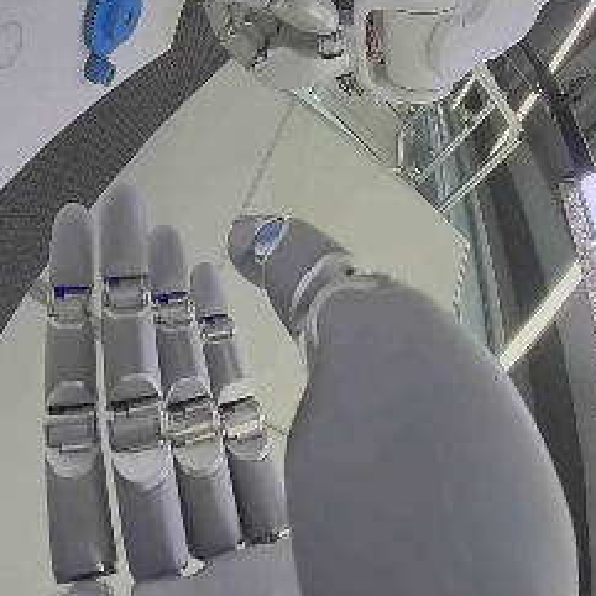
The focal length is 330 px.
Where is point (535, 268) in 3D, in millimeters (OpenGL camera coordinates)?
(1857, 229, -2252)

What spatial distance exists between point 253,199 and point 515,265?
7.419ft

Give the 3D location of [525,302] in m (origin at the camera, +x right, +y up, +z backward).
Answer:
(1.784, 0.006, -2.284)

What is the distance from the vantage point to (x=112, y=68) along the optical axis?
229mm

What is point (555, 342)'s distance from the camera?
1969mm

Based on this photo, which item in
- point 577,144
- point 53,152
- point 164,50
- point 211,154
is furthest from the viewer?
point 211,154

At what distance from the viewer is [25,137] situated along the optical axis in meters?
0.191

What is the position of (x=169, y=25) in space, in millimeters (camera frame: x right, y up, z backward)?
(-145, 251, -325)

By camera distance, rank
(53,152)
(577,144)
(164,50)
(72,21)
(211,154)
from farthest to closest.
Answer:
(211,154) → (577,144) → (164,50) → (53,152) → (72,21)

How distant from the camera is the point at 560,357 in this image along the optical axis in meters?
1.914

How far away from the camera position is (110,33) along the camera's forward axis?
0.203 metres

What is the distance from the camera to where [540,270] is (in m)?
2.196

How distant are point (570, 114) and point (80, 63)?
834 mm

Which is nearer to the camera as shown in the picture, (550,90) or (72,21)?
(72,21)

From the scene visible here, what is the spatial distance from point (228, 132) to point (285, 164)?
0.873 feet

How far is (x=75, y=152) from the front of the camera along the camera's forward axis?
0.951 feet

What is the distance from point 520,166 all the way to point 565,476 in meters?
2.097

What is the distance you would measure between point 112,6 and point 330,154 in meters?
1.284

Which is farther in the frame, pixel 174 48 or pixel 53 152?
pixel 174 48

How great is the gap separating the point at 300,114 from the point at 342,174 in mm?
274

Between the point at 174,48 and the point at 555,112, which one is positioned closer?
the point at 174,48

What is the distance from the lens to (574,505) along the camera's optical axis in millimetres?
1507

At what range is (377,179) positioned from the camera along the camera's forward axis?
1427mm
